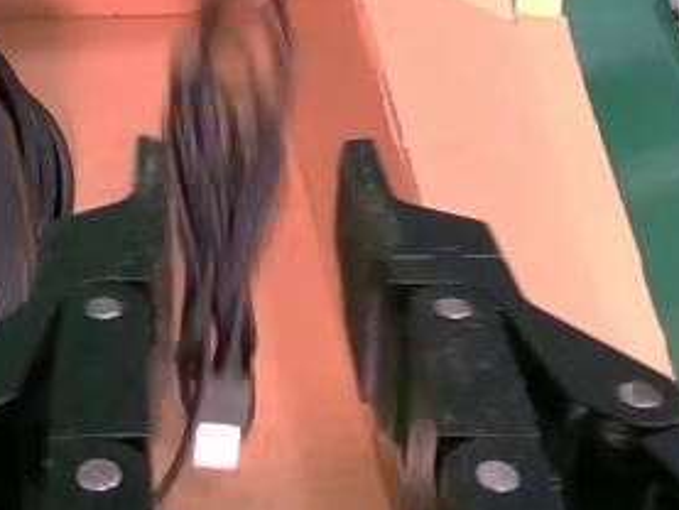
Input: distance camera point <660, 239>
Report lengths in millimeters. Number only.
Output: 1543
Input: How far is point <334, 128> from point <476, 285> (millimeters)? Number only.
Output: 245
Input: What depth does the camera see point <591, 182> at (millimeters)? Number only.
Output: 504
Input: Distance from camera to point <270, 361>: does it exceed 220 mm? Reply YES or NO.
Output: YES.
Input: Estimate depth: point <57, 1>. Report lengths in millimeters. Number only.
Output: 320
